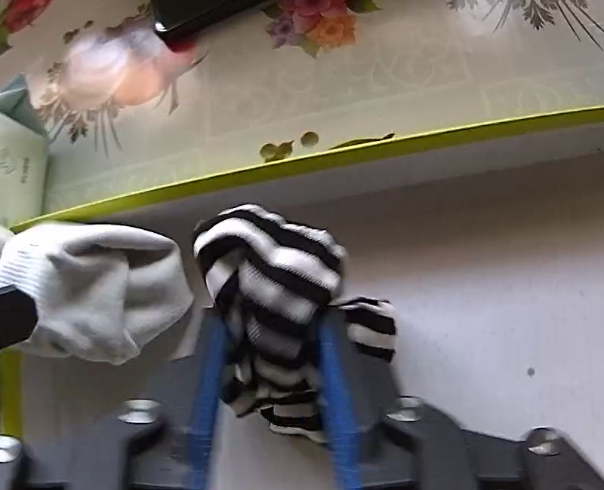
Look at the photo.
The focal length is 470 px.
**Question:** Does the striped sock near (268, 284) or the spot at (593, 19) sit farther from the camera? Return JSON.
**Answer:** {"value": "spot at (593, 19)"}

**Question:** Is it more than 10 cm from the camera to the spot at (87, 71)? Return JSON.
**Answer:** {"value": true}

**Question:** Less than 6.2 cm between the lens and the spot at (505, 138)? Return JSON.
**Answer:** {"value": false}

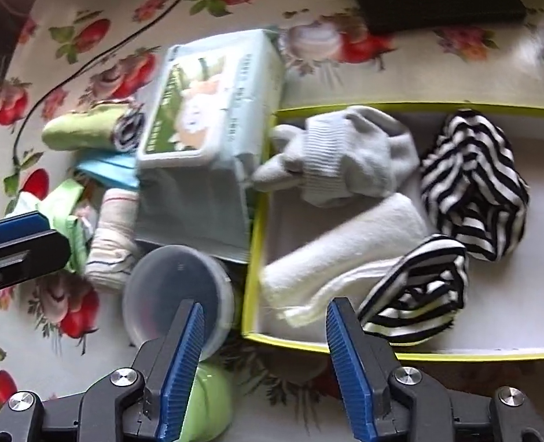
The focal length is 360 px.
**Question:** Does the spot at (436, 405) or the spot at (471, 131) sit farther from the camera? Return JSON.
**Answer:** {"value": "spot at (471, 131)"}

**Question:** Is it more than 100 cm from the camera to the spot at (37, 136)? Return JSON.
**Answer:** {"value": false}

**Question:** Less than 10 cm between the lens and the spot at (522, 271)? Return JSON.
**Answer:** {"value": false}

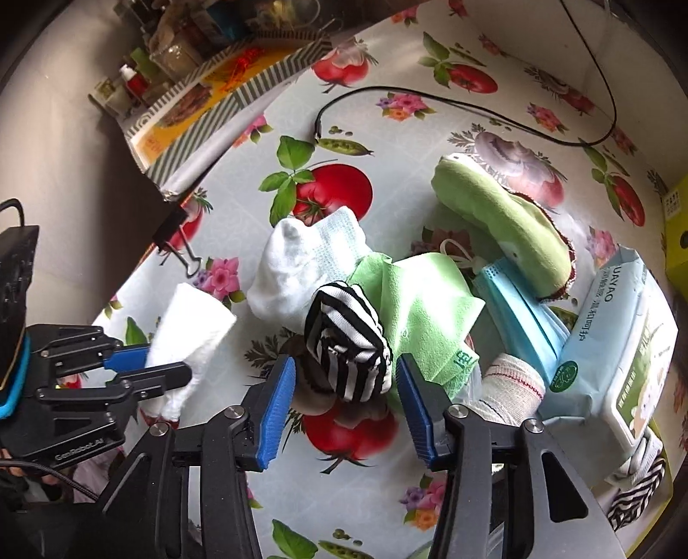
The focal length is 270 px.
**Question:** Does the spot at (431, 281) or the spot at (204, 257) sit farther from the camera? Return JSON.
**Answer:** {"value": "spot at (204, 257)"}

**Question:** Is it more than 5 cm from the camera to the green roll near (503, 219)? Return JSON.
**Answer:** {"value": true}

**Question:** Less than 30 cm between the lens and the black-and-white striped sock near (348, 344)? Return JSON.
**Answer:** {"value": true}

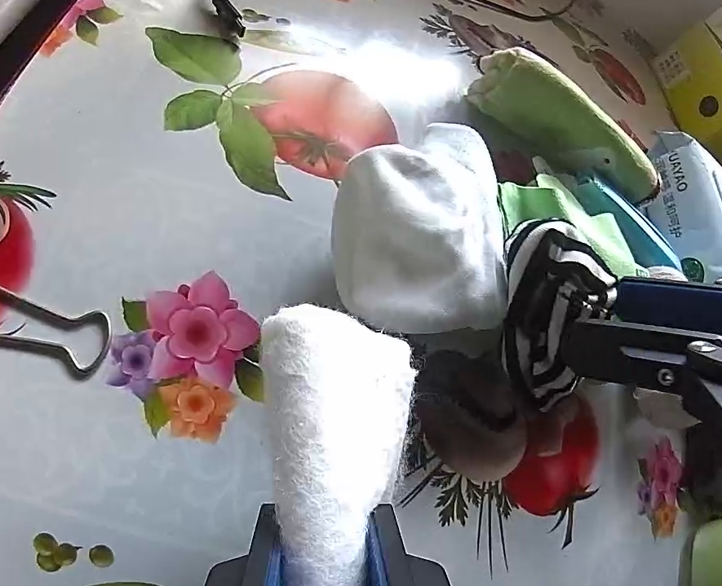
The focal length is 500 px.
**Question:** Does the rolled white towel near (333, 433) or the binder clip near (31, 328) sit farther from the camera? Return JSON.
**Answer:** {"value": "binder clip"}

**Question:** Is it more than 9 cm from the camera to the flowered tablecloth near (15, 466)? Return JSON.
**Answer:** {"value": true}

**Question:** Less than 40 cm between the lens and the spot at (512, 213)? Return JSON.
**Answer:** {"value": true}

